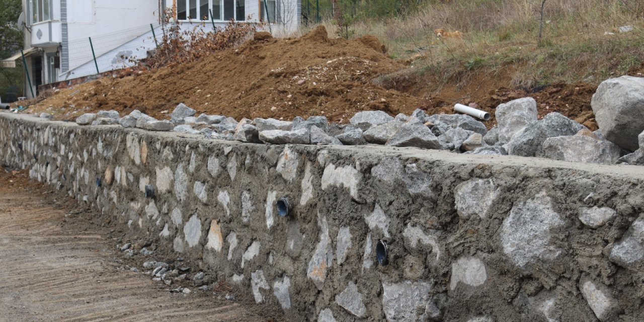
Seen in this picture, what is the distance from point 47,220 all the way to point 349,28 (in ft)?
23.8

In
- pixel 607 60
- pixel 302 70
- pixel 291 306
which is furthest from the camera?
pixel 302 70

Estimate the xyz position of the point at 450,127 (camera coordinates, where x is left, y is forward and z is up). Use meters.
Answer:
(-0.86, 4.16, 0.23)

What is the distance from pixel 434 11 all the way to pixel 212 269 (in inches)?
319

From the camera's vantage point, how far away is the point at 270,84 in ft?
25.8

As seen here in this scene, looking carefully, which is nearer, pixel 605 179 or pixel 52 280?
pixel 605 179

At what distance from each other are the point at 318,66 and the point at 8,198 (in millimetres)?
4418

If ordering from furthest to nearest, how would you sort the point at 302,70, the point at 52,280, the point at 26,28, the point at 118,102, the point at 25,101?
the point at 26,28 → the point at 25,101 → the point at 118,102 → the point at 302,70 → the point at 52,280

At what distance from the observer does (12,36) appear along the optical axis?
3297 centimetres

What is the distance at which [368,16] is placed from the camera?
635 inches

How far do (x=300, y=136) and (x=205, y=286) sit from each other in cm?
130

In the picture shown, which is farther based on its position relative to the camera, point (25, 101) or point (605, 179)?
point (25, 101)

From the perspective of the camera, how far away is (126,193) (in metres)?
5.89

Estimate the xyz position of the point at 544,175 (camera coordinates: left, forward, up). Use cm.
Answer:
(-70, 197, -5)

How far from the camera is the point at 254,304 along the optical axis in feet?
12.1

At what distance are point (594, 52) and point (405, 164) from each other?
13.7ft

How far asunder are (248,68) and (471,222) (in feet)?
24.3

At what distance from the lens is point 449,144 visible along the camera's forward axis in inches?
139

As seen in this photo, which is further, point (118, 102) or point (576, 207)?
point (118, 102)

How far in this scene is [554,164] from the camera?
6.87ft

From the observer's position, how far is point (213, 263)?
4199mm

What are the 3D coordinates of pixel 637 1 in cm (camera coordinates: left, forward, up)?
(-362, 716, 183)

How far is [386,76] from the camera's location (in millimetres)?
7125
